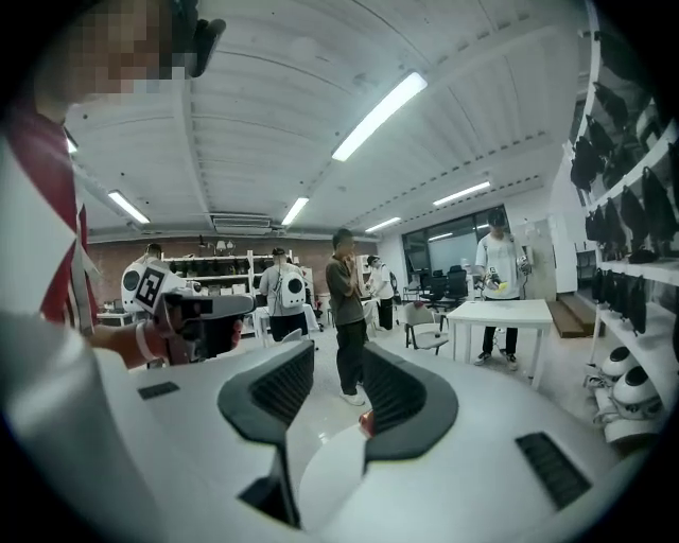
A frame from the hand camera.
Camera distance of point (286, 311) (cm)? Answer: 191.3
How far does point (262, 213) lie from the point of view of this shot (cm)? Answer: 354.3
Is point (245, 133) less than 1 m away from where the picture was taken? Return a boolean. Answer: false
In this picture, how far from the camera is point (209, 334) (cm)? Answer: 19.4
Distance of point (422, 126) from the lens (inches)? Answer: 58.0
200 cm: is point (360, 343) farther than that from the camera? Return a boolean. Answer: false
